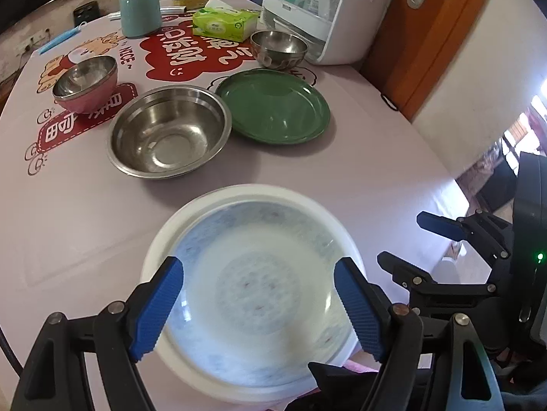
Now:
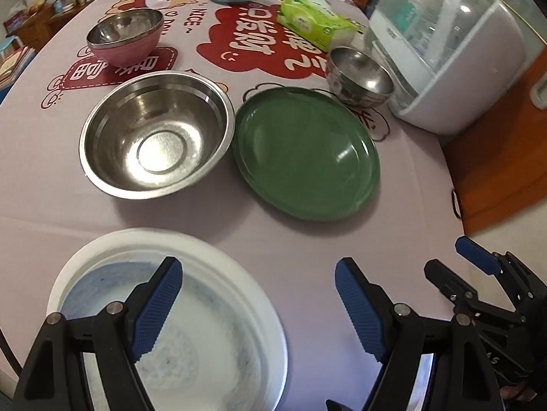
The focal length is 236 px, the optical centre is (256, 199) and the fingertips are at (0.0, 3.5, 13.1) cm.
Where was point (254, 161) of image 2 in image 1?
[244, 126]
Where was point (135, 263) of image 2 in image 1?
[210, 218]
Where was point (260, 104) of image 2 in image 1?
[228, 89]
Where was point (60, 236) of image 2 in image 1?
[112, 258]
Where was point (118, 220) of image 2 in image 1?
[165, 210]
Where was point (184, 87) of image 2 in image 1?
[171, 97]
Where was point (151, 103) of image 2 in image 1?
[157, 113]
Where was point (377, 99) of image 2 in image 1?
[299, 57]
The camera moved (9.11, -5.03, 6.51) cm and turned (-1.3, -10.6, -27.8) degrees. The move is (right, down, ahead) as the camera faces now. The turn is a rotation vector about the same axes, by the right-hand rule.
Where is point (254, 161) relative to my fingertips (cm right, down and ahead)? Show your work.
In image 1: (244, 126)
Lens distortion: small
Without the rotation = (244, 126) rotated by (1.3, 10.6, 27.8) degrees = (324, 132)
Shift in x = 324 - 254 = 70 px
Pixels from centre = 324 - 256 = 68 px
Depth = (focal length * move right - pixels from centre * move ahead) / shift = (236 * 9.11 - 68 * 6.51) / 70 = (2149.96 - 442.68) / 70 = 1707.28 / 70 = 24.4 cm
Right of the camera = (x - centre x) * depth / focal length = (254 - 256) * 24.4 / 236 = -0.2 cm
Down from the camera = (y - centre y) * depth / focal length = (161 - 199) * 24.4 / 236 = -3.9 cm
From the fingertips = (right, down, depth) - fingertips = (-0.2, -3.9, 24.4) - (0.0, 3.5, 13.1) = (-0.2, -7.4, 11.3) cm
Between the fingers? no
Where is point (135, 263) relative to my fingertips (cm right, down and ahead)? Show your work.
In image 1: (210, 218)
Lens distortion: too large to triangulate
Estimated depth ~ 16.4 cm
Right of the camera ~ -9.5 cm
Down from the camera ~ 5.1 cm
From the fingertips = (right, down, depth) - fingertips = (-9.5, 5.1, 16.4) - (0.0, 3.5, 13.1) = (-9.5, 1.6, 3.3) cm
Between the fingers? no
